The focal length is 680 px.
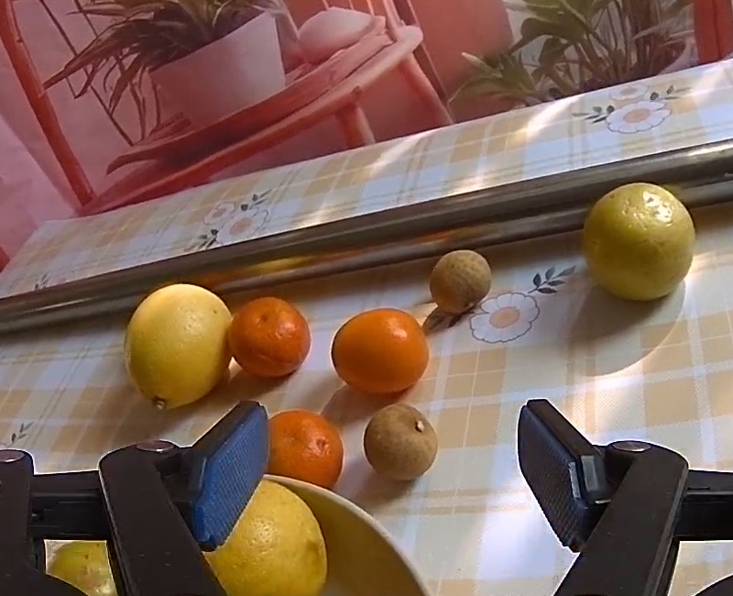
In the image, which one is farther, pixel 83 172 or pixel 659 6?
pixel 659 6

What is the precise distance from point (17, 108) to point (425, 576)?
0.628 metres

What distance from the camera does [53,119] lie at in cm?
64.7

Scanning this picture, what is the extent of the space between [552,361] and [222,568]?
0.149 metres

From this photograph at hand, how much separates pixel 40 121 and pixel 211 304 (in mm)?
451

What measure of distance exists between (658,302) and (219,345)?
200 millimetres

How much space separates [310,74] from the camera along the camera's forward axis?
0.706 metres

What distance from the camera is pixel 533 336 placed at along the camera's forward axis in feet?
0.923

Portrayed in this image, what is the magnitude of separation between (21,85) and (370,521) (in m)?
0.609

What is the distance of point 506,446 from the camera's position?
247mm

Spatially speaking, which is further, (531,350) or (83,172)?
(83,172)

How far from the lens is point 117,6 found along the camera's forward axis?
607 mm

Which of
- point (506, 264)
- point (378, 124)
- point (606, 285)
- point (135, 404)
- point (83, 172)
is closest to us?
point (606, 285)

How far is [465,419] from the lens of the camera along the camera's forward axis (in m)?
0.264

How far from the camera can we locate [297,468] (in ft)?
0.823

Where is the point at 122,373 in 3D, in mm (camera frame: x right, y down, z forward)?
(-145, 46, 388)

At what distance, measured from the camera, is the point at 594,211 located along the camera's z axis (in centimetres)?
26.2

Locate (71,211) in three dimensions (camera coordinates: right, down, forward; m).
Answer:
(-0.330, -0.092, 0.709)

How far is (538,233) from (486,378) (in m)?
0.079

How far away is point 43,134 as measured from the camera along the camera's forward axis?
65.1 centimetres

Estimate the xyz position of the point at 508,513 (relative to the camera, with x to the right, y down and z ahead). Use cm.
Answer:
(4.8, 7.5, 22.5)

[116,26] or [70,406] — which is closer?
[70,406]

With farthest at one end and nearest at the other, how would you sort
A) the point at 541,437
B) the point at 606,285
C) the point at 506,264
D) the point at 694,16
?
the point at 694,16 > the point at 506,264 > the point at 606,285 > the point at 541,437
